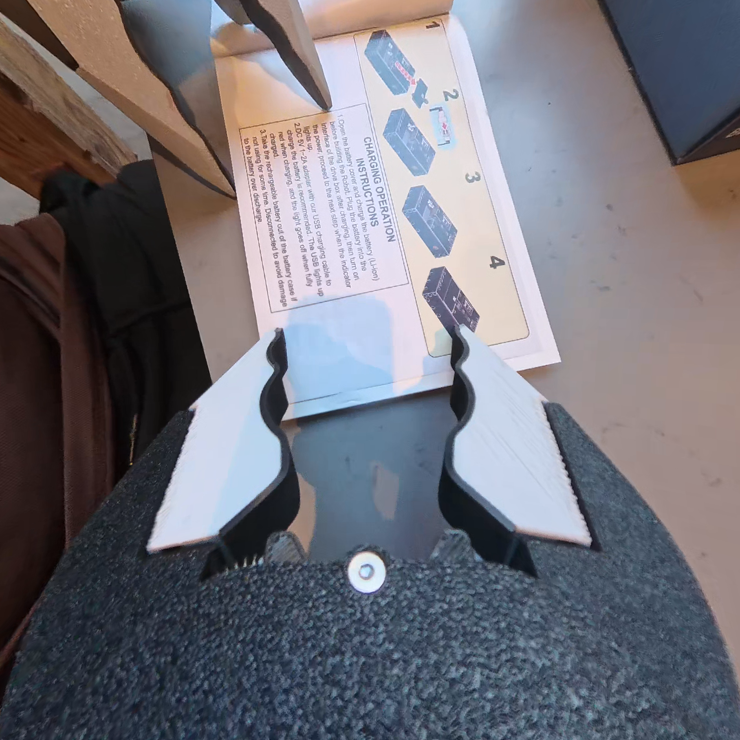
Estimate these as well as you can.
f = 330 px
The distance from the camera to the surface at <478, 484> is 7.0 centimeters.
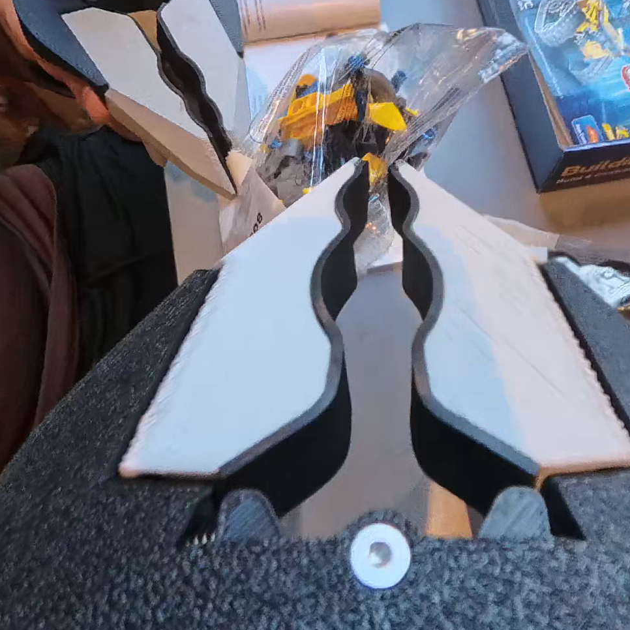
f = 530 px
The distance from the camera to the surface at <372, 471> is 31.8 centimeters.
